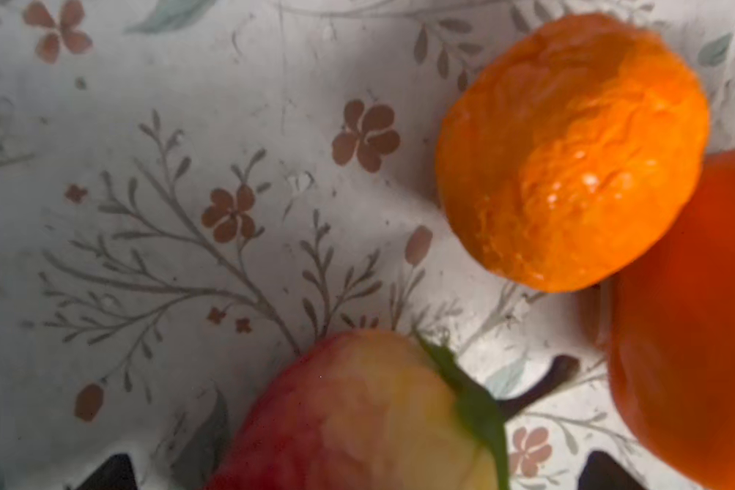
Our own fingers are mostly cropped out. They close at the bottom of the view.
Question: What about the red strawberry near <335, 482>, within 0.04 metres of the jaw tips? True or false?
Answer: True

